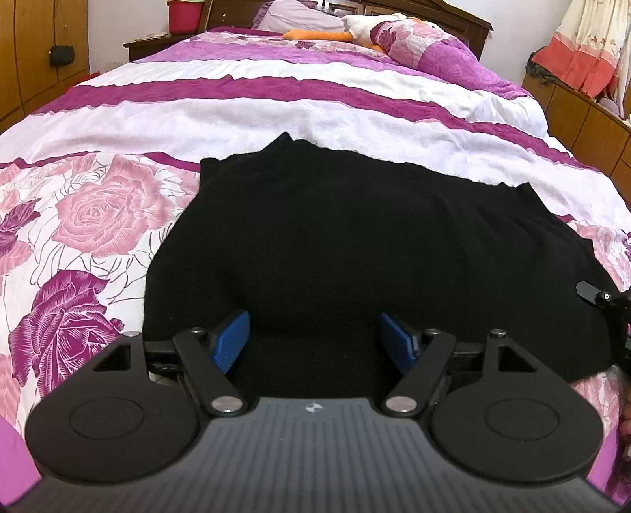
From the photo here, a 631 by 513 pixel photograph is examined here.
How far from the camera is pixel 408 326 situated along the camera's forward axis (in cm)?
11.9

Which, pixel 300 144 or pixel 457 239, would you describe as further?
pixel 300 144

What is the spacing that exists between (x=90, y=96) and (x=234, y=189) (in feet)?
1.908

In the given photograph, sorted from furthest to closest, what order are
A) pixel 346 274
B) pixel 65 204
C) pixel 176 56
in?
1. pixel 176 56
2. pixel 65 204
3. pixel 346 274

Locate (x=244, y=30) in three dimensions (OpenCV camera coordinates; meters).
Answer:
(-0.393, -1.204, 1.270)

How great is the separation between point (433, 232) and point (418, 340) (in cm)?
12.4

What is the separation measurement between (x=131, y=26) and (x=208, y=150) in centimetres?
226.9

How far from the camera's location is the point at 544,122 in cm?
68.1

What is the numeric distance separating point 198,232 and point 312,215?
0.078 metres

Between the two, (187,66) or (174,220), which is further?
(187,66)

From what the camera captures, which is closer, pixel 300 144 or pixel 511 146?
pixel 300 144

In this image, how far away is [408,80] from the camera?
60.5 centimetres

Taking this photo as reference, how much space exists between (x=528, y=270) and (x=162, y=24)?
2.389 meters

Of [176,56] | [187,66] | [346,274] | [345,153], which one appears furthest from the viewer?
[176,56]

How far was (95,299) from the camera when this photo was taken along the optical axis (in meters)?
0.141

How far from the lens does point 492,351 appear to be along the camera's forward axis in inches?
3.09

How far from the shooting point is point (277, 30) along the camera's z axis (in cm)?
136.1

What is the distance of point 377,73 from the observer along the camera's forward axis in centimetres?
61.2

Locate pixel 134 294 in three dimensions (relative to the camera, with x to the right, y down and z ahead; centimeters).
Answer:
(-11.0, 2.8, 15.4)

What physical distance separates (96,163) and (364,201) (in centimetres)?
27.4

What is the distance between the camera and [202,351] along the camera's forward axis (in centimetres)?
8.2

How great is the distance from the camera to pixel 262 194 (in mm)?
216

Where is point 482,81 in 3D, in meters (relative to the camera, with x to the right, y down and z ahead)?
(0.554, -0.552, 0.749)
